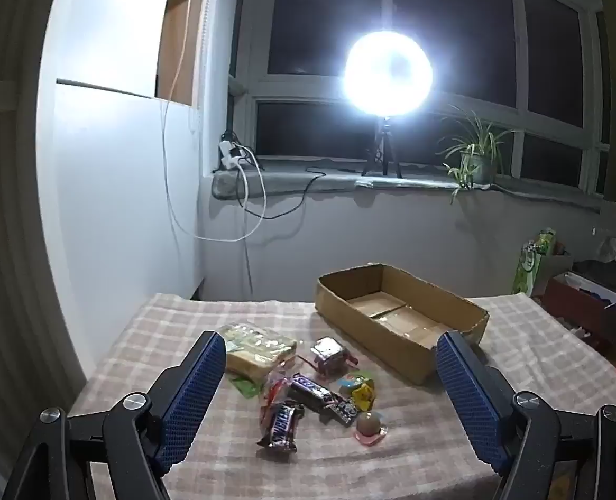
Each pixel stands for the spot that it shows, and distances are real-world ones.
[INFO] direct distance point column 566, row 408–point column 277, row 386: 0.37 meters.
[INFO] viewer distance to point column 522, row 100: 1.49 meters.
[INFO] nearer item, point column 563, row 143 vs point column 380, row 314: Point column 380, row 314.
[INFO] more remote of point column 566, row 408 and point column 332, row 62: Point column 332, row 62.
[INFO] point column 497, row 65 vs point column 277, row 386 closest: Point column 277, row 386.
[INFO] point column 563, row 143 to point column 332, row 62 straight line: 1.57 meters.
